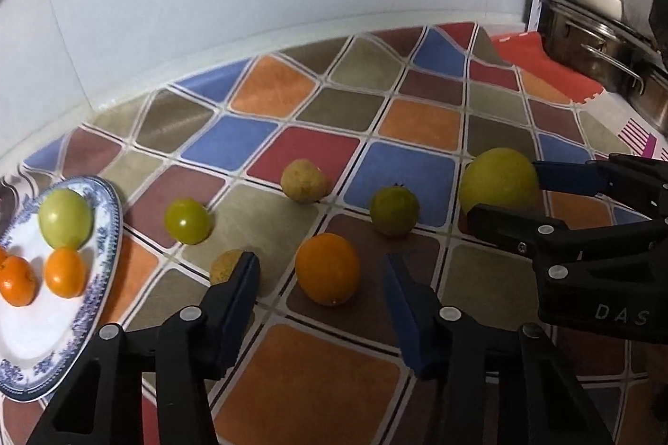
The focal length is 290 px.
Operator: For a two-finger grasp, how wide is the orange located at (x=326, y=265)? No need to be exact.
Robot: roughly 3cm
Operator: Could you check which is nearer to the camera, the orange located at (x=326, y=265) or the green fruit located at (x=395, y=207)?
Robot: the orange
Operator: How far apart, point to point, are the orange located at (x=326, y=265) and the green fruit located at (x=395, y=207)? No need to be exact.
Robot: roughly 5cm
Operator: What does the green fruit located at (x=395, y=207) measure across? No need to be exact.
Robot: roughly 3cm
